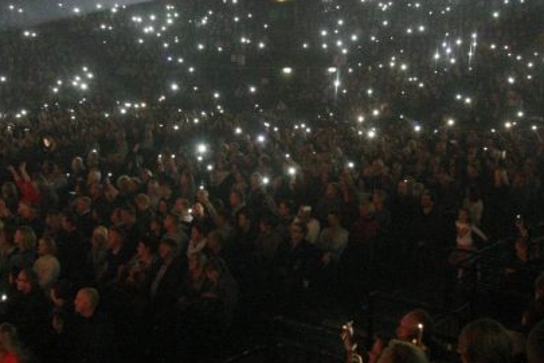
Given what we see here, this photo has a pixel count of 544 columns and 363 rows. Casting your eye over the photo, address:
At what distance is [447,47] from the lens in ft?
104

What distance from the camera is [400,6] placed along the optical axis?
114 ft

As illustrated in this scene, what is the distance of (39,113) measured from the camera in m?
22.6

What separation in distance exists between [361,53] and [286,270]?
25.8m

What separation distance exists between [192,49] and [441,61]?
11101 millimetres

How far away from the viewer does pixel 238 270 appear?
860 centimetres

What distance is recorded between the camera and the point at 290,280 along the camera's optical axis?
868 centimetres

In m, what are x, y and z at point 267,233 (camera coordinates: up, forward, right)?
(-0.64, 8.91, -0.04)

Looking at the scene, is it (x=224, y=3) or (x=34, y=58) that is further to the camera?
(x=224, y=3)

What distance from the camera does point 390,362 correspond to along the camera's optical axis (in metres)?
2.88

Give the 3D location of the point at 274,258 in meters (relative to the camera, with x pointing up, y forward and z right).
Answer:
(-0.94, 8.77, 0.04)

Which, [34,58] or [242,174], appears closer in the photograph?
[242,174]

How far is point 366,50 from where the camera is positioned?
33291 mm

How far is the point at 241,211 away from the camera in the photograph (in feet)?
30.9

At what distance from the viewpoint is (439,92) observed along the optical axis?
25.9 metres

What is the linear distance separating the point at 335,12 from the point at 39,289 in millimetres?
28951

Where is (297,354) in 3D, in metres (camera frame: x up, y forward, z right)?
(-1.93, 8.05, 0.29)

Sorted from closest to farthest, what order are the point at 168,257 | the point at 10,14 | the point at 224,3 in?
the point at 168,257, the point at 10,14, the point at 224,3

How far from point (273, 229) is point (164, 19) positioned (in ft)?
87.1

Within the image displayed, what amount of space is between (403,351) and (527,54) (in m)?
28.2

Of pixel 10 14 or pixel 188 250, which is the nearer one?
pixel 188 250

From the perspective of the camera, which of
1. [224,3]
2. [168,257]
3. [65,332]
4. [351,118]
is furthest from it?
[224,3]

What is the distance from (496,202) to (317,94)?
18.3 meters
